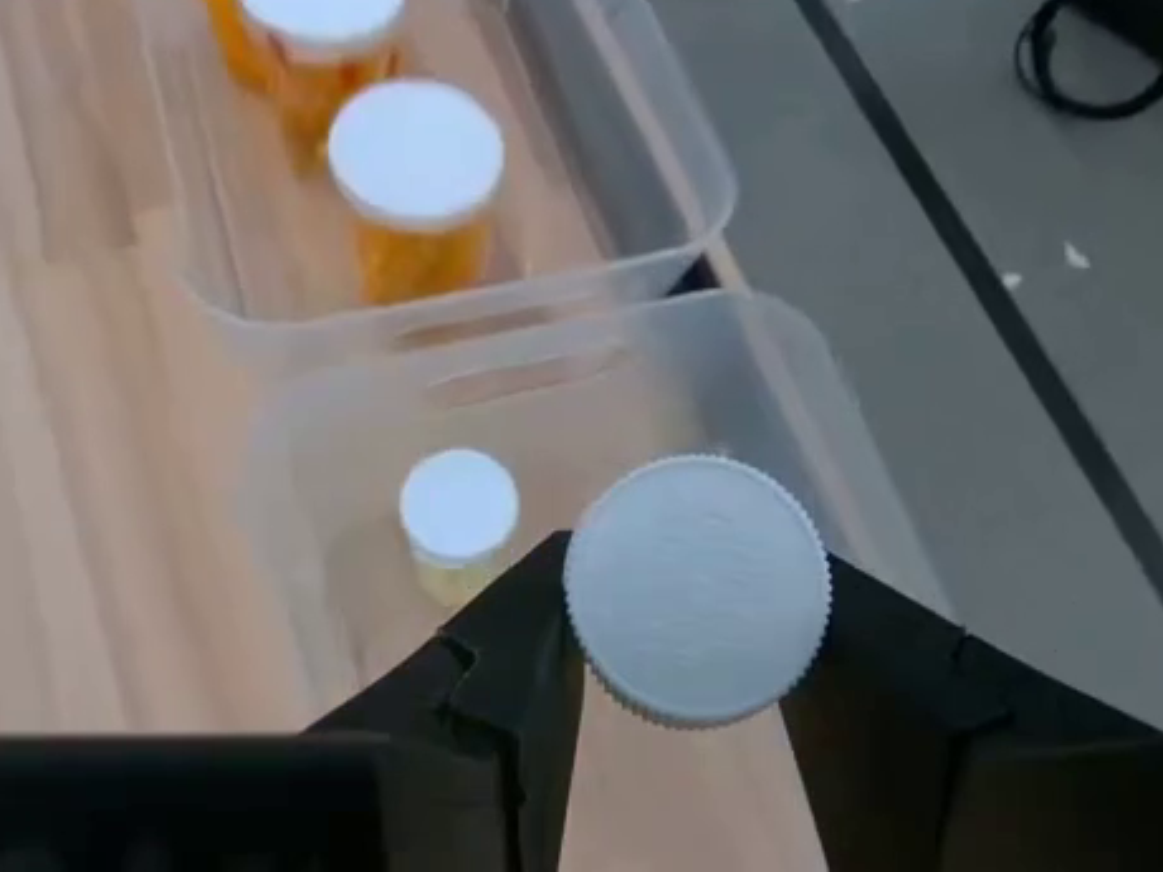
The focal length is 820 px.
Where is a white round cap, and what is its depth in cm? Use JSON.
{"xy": [699, 572], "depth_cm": 8.1}
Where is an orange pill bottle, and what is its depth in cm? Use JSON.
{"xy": [418, 142], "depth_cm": 23.1}
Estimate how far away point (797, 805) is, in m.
0.25
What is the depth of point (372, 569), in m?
0.25
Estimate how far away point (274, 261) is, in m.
0.28
